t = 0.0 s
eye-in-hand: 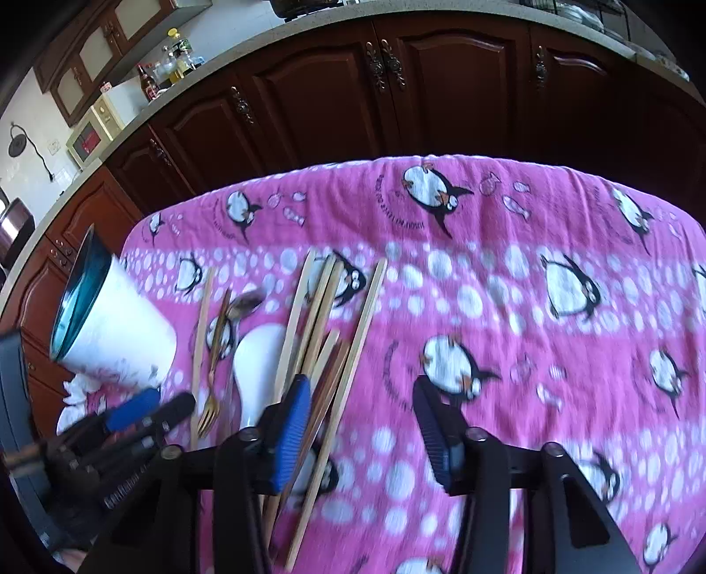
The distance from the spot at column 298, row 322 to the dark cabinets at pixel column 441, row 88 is 71.9 centimeters.
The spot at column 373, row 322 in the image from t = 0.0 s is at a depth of 19.3 centimeters.
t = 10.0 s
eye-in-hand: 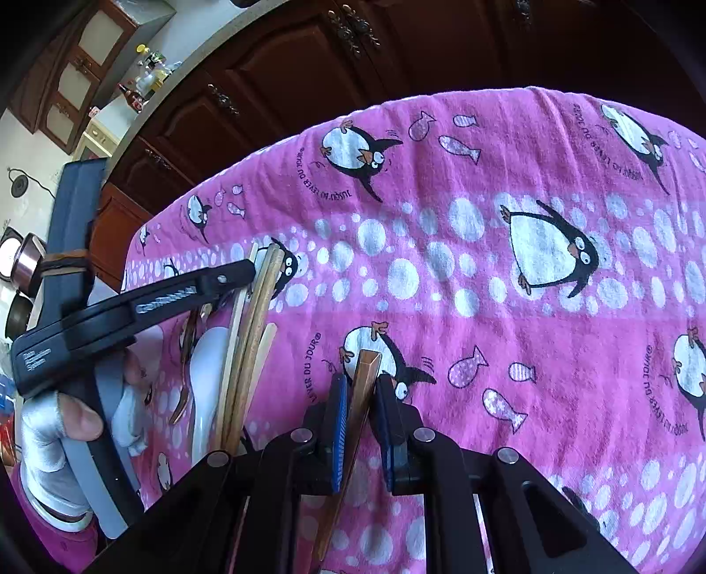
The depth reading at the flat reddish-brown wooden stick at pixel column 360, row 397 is 11.6 centimeters.
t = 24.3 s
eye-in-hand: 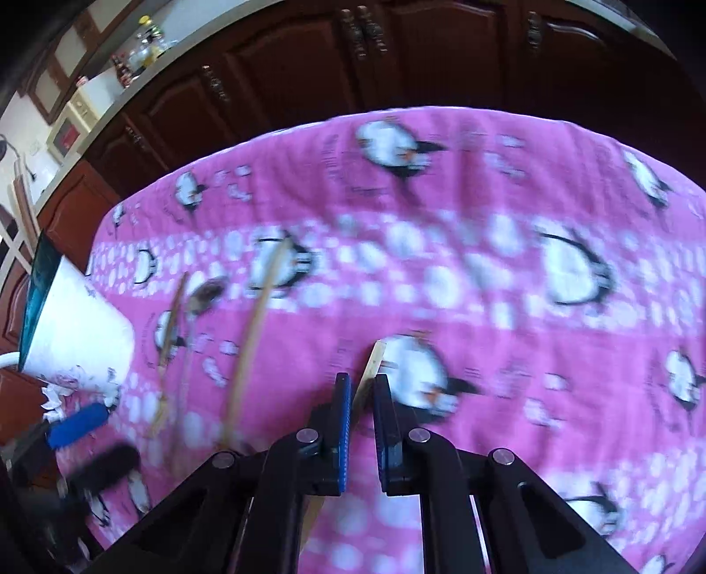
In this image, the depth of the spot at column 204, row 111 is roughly 55.8 centimeters.
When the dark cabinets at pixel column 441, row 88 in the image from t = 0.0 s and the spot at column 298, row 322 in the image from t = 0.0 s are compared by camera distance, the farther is the dark cabinets at pixel column 441, row 88 in the image from t = 0.0 s.
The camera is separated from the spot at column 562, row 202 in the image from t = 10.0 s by 10.7 centimeters.
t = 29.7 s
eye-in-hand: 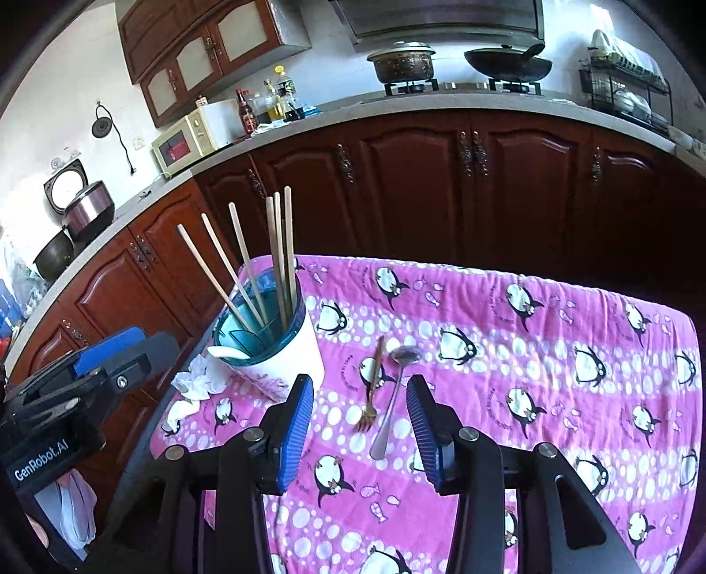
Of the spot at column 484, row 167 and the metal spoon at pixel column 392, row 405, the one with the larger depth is the spot at column 484, row 167.
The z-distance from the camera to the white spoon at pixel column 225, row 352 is 25.3 centimeters.
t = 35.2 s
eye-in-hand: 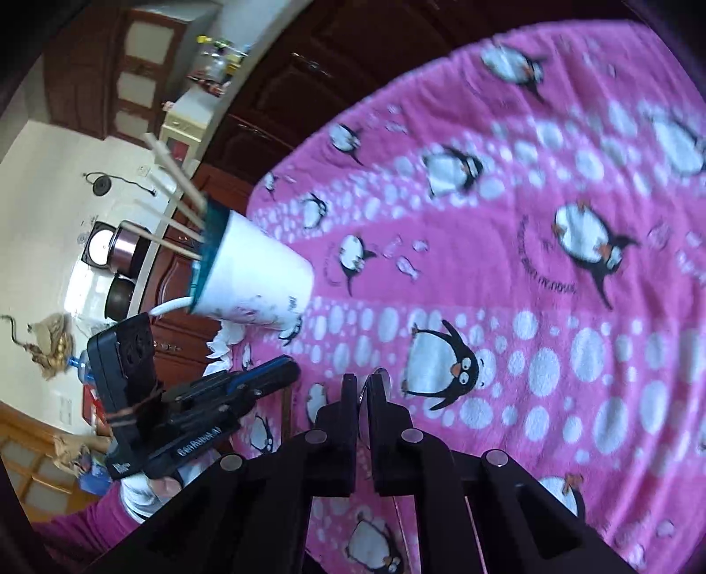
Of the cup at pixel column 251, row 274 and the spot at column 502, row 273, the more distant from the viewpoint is the cup at pixel column 251, row 274.
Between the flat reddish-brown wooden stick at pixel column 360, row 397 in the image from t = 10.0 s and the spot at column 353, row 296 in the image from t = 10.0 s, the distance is 6.4 centimeters.
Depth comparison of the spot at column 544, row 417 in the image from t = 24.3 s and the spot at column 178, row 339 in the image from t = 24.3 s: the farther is the spot at column 178, row 339 in the image from t = 24.3 s.
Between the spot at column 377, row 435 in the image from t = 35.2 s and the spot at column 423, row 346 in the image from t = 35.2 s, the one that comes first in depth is the spot at column 377, row 435 in the image from t = 35.2 s.
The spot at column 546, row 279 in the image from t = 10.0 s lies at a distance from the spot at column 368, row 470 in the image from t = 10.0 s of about 13.0 centimeters.
